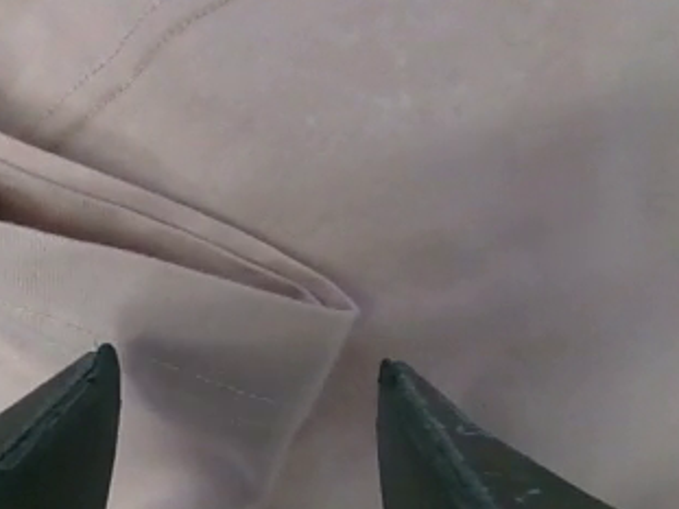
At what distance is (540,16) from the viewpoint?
0.184 metres

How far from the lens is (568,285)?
0.190 m

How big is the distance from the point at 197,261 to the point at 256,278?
13 millimetres

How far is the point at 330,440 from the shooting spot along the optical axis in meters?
0.185

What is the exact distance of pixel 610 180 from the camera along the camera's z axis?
0.188 metres

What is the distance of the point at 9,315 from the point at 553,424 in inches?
4.64

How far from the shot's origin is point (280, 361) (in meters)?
0.168

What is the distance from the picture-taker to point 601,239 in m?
0.190

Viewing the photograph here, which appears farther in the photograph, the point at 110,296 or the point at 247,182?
the point at 247,182

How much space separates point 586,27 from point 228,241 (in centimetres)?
8.8

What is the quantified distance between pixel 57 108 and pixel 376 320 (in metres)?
0.082

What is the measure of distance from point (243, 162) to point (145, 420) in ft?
0.186

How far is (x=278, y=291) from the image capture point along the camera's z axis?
0.175 metres

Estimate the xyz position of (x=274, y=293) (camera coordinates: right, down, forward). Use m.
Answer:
(-0.014, 0.008, 0.175)

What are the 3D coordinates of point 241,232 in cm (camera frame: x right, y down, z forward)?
(-2.0, -0.4, 17.6)

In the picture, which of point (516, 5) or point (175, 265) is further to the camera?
point (516, 5)

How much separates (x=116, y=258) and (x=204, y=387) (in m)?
0.032

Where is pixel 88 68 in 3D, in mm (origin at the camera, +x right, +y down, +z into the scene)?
(-55, -40, 183)

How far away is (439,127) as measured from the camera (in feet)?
0.594

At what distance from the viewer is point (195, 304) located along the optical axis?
159mm
